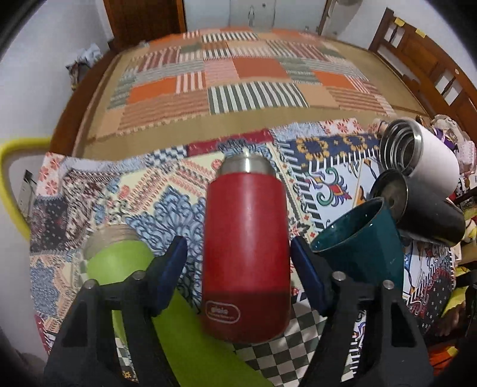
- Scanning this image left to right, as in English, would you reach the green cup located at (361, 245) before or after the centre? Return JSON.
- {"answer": "after"}
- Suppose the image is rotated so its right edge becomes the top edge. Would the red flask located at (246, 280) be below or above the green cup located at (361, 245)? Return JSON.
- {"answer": "below"}
